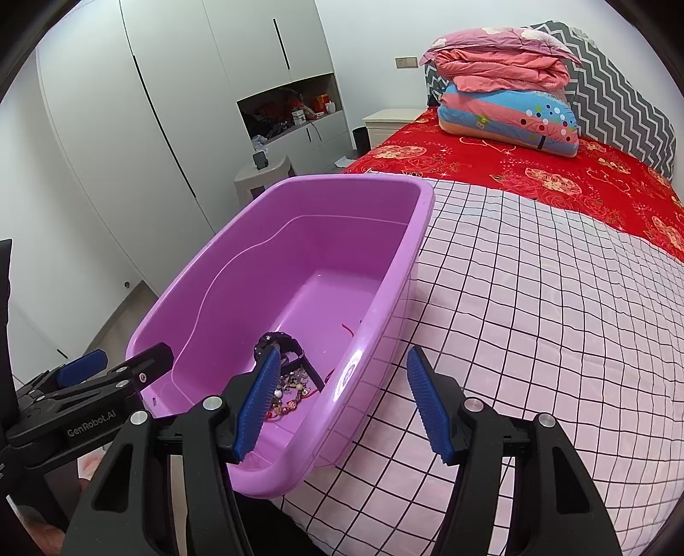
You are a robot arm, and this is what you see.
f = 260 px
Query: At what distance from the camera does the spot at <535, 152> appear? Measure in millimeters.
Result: About 739 mm.
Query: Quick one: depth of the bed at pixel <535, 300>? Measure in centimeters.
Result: About 35.2 cm.
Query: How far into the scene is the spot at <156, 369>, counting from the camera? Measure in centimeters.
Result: About 12.1 cm.
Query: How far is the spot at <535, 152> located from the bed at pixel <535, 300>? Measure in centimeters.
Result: About 83.3 cm.
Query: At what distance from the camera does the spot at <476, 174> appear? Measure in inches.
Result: About 26.1 in.
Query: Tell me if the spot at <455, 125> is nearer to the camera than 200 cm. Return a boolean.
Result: True
